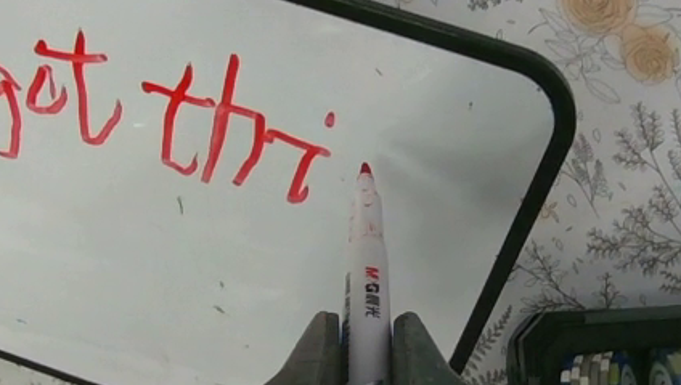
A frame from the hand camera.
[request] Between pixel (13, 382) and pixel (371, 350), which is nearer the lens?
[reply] pixel (371, 350)
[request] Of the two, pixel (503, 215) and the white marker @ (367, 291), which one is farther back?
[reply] pixel (503, 215)
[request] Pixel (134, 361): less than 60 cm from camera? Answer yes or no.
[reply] yes
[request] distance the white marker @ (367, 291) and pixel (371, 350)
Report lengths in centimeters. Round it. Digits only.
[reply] 2
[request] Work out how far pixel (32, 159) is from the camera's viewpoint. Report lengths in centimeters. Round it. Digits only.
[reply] 24
